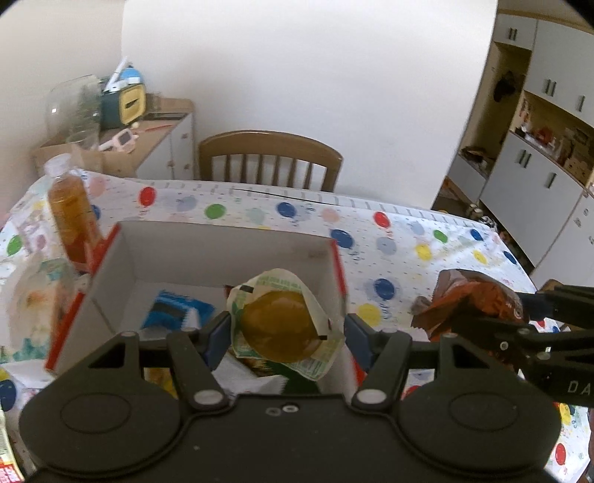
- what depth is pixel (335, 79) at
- About 95.0 centimeters.
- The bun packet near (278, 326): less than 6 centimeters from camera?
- No.
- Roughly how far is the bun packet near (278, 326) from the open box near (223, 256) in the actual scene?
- About 22.6 centimeters.
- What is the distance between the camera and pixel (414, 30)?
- About 77.4 centimeters.
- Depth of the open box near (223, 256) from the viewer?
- About 33.8 centimeters.
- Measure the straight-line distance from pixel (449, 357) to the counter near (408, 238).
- About 51.5 centimeters.
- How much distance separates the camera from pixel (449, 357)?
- About 7.0 centimeters.
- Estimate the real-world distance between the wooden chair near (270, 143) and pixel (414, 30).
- About 81.2 centimeters.
